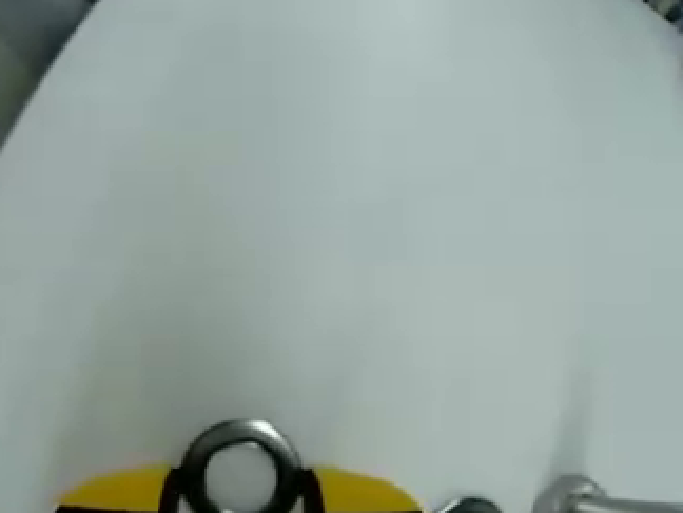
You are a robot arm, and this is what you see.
depth of the steel washer seen at (241,476)
(A) 4.6 inches (B) 7.7 inches
A

What's the straight distance from the white table seen at (378,140) over to the steel washer seen at (241,476)?
(A) 4.9 inches (B) 12.9 inches (C) 8.0 inches
A

I want to know how far the surface at (127,210) is from the camera.
(A) 5.3 inches (B) 10.8 inches (C) 7.6 inches
A

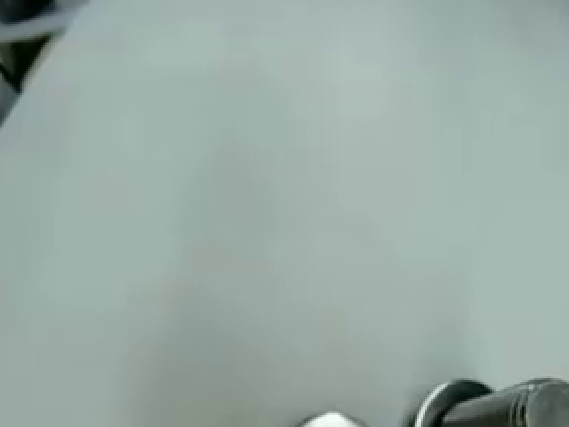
depth of the surface at (85,412)
(A) 4.9 inches (B) 3.1 inches (C) 2.0 inches
A

What's the straight distance from the surface at (34,121) over to the surface at (85,412)?
(A) 3.6 inches (B) 6.6 inches
B

I want to know how far the surface at (360,212) is from the camera.
(A) 11.9 inches (B) 6.5 inches (C) 3.6 inches
B

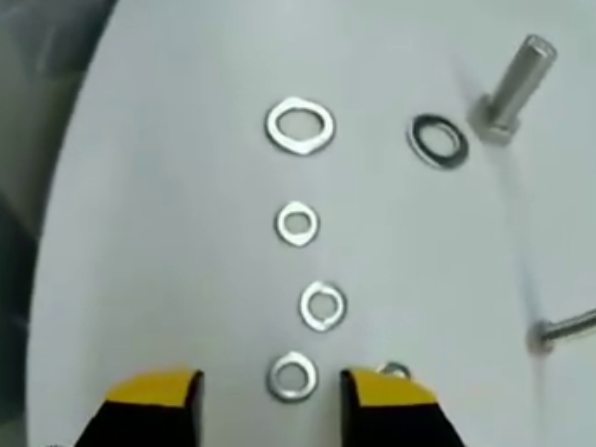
depth of the end washer seen at (295,378)
(A) 10.9 inches (B) 5.1 inches
B

What's the straight distance from the end washer seen at (295,378) over to the surface at (201,120)?
(A) 5.1 inches (B) 9.5 inches (C) 2.7 inches (D) 17.8 inches
A

I want to know how far the surface at (175,77) is from the camera.
(A) 7.4 inches (B) 4.4 inches
A

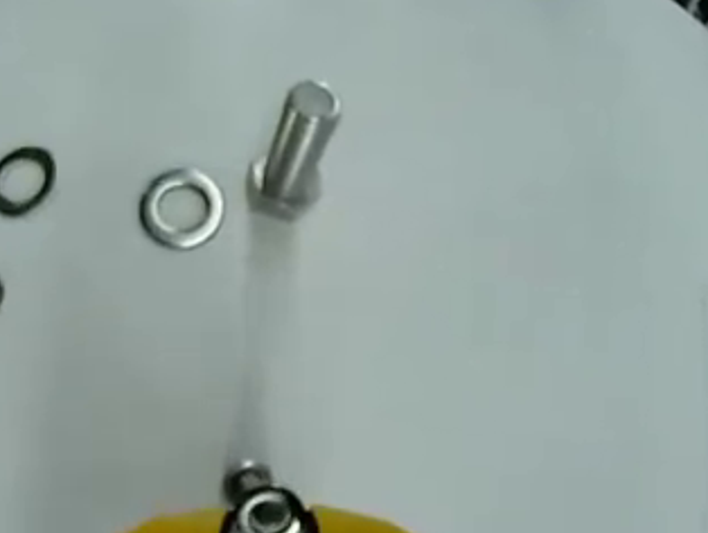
depth of the loose washers seen at (186,208)
(A) 1.6 inches (B) 3.5 inches (C) 7.6 inches
C

What's the straight distance from the small washer seen at (264,525) over to the loose washers seen at (186,208)?
(A) 24.5 inches (B) 5.2 inches (C) 2.4 inches (D) 11.2 inches
B

I want to know how far the small washer seen at (264,525) is from the camera.
(A) 6.9 inches (B) 3.1 inches (C) 4.6 inches (D) 2.1 inches
C

